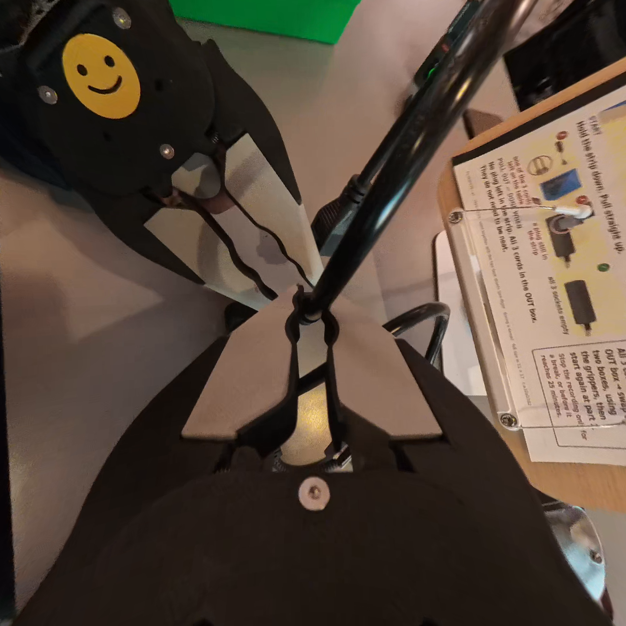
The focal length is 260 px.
distance from camera to the point at 553,68? Use a full sentence. Looking through the camera, the point at 553,68 is about 161.0 centimeters away.
Need the closer of the point at 43,522 and the point at 527,164 to the camera. Use a full sentence. Between the point at 43,522 and the point at 527,164, the one more in the foreground is the point at 43,522.
Estimate the camera's range to the point at 399,467. Use a full sentence. The point at 399,467 appears at a camera distance of 6.0 centimeters.
How much distance separates the camera from the point at 193,254? Use a full sentence. The camera sees the point at 193,254 at a depth of 14.1 centimeters.
checking depth order, the point at 244,47 or the point at 540,241 nearer the camera? Use a full sentence. Looking at the point at 244,47 and the point at 540,241, the camera sits closer to the point at 540,241.
How far apart are the point at 553,68 and the point at 43,522 in real space, point to point? Use a full sentence. The estimated distance from the point at 43,522 to the point at 553,68 is 273.7 centimeters.
